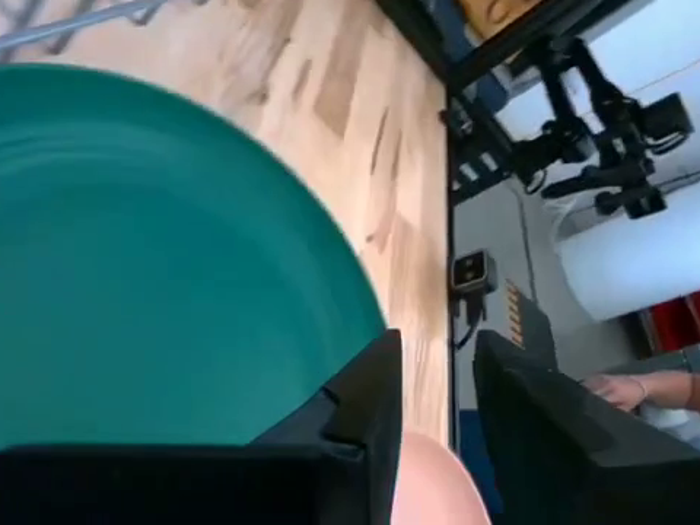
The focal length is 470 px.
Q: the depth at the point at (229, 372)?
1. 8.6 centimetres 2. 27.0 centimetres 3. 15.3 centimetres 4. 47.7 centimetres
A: 2. 27.0 centimetres
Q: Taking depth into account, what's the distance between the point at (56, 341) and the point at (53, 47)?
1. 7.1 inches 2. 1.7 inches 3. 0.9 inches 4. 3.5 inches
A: 1. 7.1 inches
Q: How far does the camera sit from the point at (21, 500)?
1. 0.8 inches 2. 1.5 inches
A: 2. 1.5 inches
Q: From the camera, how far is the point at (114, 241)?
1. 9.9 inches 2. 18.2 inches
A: 1. 9.9 inches
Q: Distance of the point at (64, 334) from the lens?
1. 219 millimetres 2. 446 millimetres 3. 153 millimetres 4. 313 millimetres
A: 1. 219 millimetres
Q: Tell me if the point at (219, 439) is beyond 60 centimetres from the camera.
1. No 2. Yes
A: 1. No
